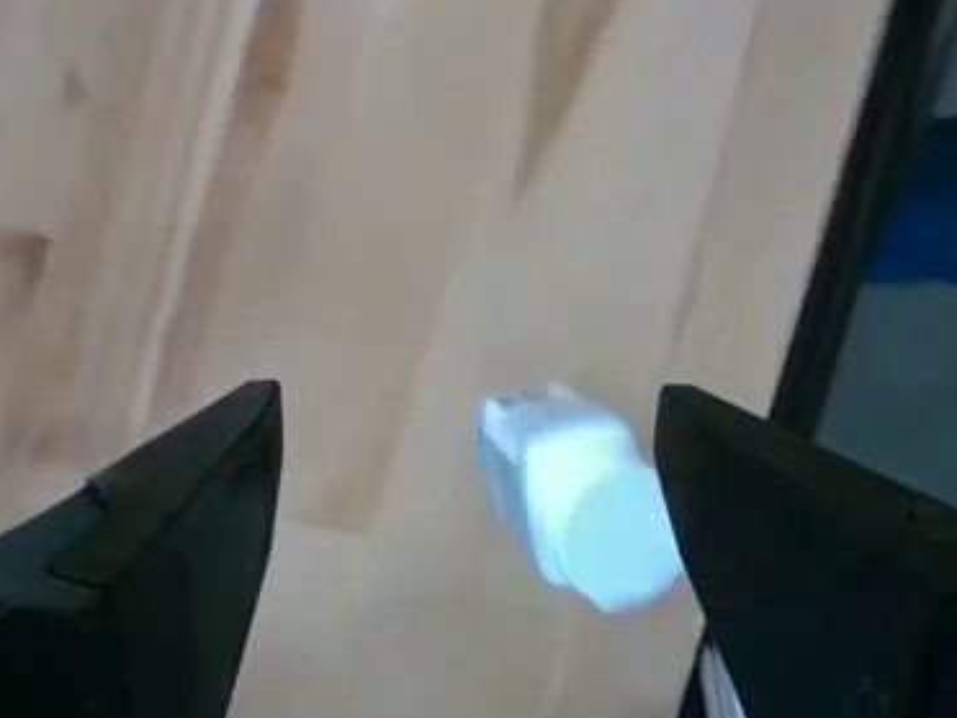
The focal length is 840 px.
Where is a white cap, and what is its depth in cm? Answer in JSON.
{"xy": [618, 546], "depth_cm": 22.9}
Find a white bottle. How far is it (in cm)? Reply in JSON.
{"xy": [577, 500], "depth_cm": 22.7}
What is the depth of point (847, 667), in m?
0.069
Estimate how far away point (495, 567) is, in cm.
31.8
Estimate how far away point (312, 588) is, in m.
0.307
